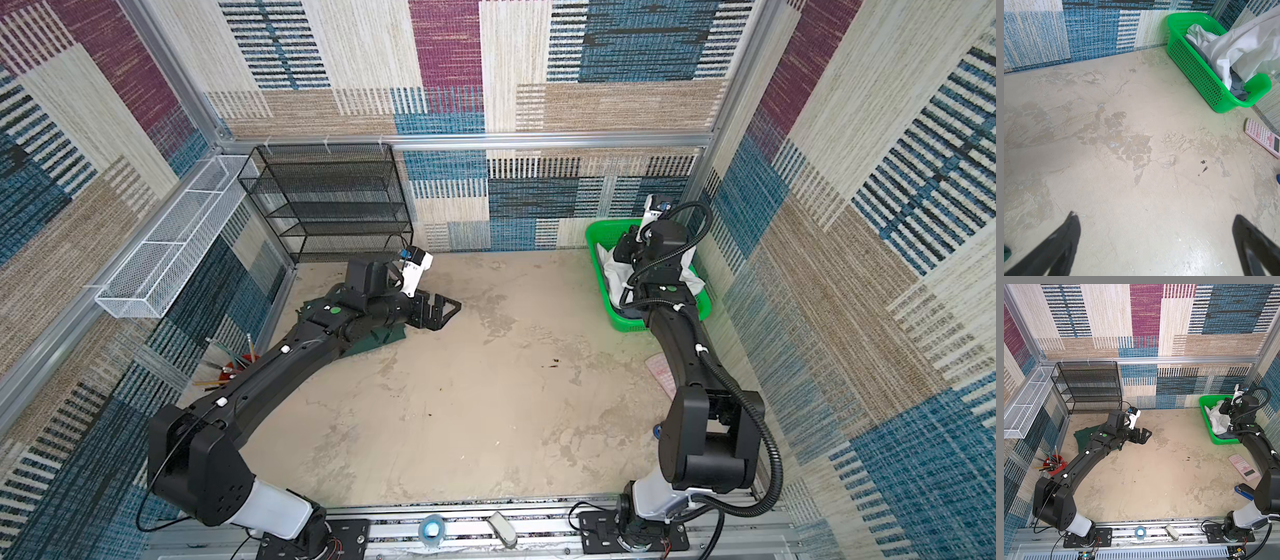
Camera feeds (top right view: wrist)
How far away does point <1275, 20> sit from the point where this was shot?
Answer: Around 314 mm.
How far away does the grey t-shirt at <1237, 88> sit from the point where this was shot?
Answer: Around 467 mm.
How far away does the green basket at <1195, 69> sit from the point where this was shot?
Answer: Around 473 mm.
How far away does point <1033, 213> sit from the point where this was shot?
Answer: Around 274 mm.
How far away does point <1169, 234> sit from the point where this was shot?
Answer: Around 306 mm.
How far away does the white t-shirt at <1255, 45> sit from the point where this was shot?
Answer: Around 362 mm.
